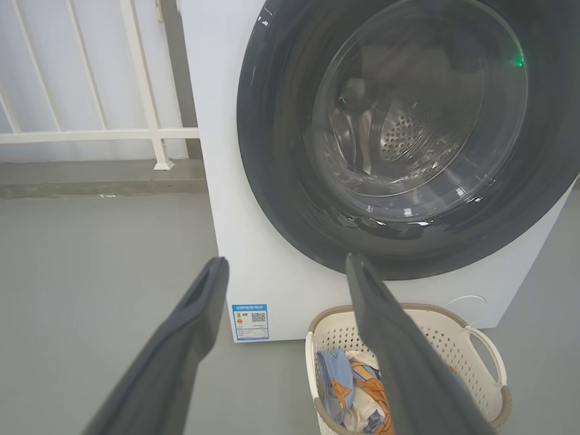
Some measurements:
### Order the white railing at pixel (x=49, y=136) and the door at pixel (x=284, y=199) by distance to the camera: which is closest?
door

### Need depth of the surface at (x=85, y=188) from the camera. [meters] Number only.
1.204

### distance camera the surface at (x=52, y=67)
[meters] Number only.
1.020

### I want the one farther from the camera, the surface at (x=176, y=150) or the surface at (x=450, y=159).
surface at (x=176, y=150)

### Is it the surface at (x=101, y=27) or the surface at (x=377, y=96) that's farther from the camera?
surface at (x=101, y=27)

